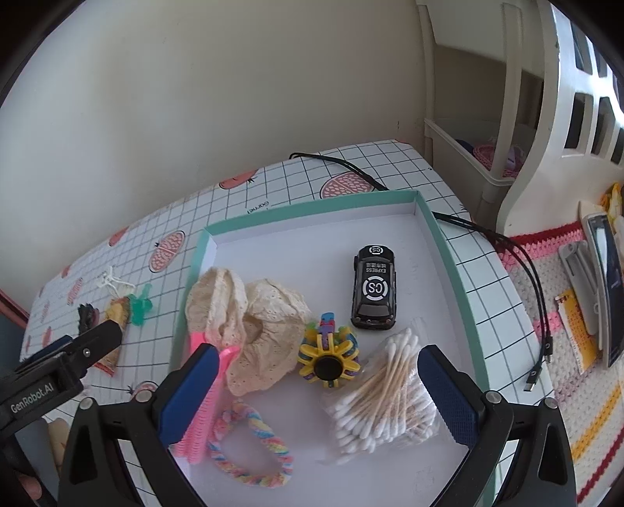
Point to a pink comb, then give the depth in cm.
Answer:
(203, 421), 13.3 cm

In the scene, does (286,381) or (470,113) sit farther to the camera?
(470,113)

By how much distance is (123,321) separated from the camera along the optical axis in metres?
0.230

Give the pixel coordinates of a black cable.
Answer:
(488,234)

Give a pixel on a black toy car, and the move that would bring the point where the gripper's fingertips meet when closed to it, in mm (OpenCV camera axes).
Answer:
(374, 289), offset (44, -24, 39)

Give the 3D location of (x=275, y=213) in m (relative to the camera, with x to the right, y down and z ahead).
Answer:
(-0.038, -0.060, 0.243)

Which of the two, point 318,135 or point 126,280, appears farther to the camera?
point 318,135

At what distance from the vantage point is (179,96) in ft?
0.899

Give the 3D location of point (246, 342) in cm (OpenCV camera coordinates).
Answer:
(-5.2, 5.5, 17.7)

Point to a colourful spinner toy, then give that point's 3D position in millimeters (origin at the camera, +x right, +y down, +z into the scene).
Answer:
(328,351), at (10, 49, 141)

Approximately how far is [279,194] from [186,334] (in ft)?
0.667

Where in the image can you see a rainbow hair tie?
(250, 449)

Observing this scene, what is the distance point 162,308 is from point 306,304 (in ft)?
0.550

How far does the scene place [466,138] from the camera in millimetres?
361

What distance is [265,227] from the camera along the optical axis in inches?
9.92

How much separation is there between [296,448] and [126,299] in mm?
271

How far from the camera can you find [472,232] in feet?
0.675

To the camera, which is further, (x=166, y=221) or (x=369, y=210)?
(x=166, y=221)

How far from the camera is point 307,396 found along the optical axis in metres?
0.159

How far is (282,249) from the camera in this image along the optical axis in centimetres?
23.9

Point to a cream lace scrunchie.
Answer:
(265,332)

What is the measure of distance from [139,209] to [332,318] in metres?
0.467

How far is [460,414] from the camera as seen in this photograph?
60mm
